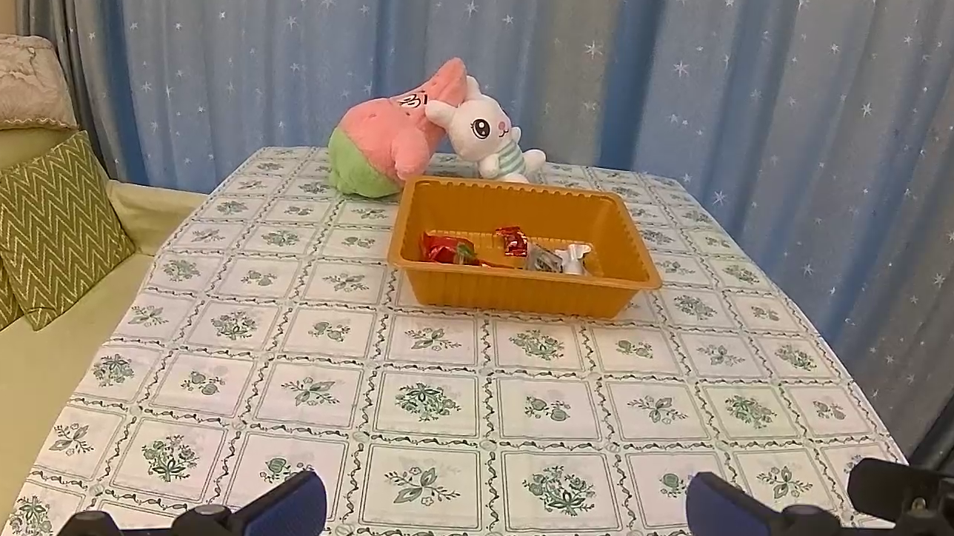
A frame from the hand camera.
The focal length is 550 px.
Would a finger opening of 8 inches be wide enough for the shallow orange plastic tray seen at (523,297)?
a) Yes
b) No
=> b
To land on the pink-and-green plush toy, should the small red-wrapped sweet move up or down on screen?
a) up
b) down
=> a
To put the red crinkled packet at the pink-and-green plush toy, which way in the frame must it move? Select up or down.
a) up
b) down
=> a
